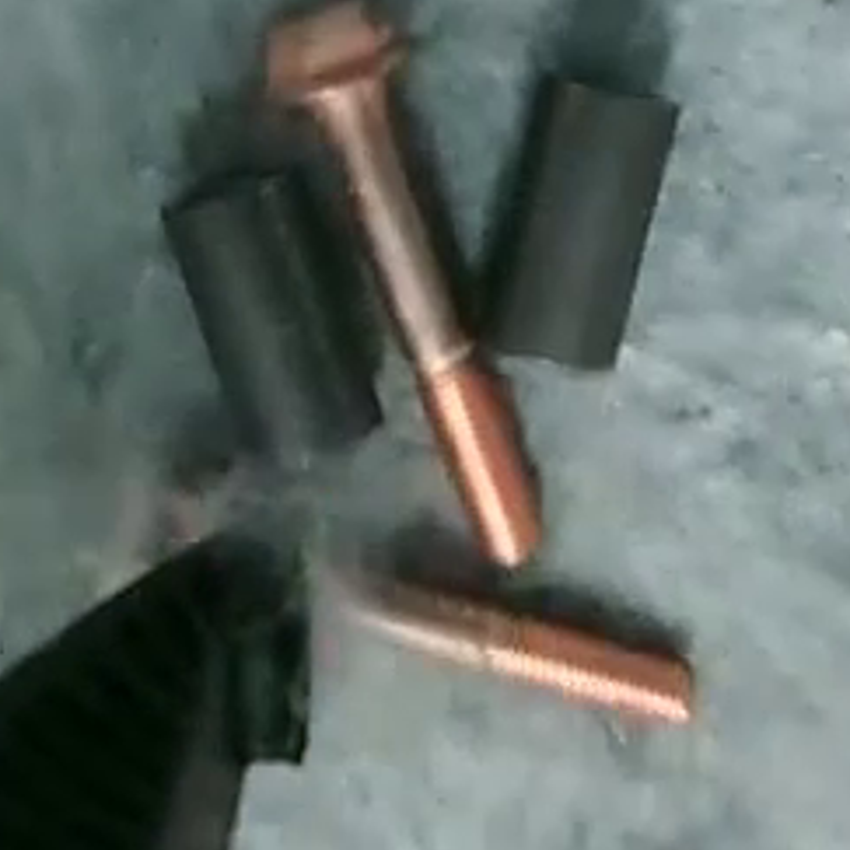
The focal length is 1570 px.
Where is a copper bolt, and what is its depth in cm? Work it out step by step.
Position in the image: (337, 54)
Edge pixels: (311, 14), (538, 502)
Apparent size = √((538 - 311)² + (502 - 14)²) = 538 px
True size ≈ 6.8 cm
Distance = focal length · true size / apparent size = 1570 · 6.8 / 538 = 19.8 cm
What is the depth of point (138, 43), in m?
0.194
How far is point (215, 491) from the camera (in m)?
0.204
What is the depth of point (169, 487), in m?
0.203
